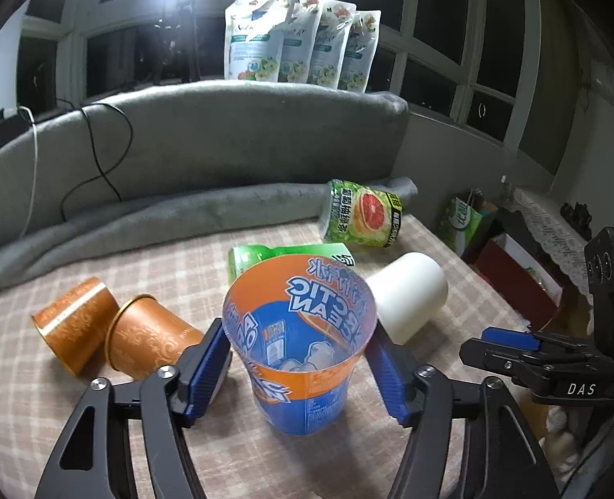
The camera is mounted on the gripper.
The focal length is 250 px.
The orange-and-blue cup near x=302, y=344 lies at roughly 14.7 centimetres from the camera.
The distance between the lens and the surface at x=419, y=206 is 59.5 centimetres.
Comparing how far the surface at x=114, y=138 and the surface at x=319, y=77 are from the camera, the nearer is the surface at x=114, y=138.
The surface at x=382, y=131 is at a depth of 40.3 centimetres.
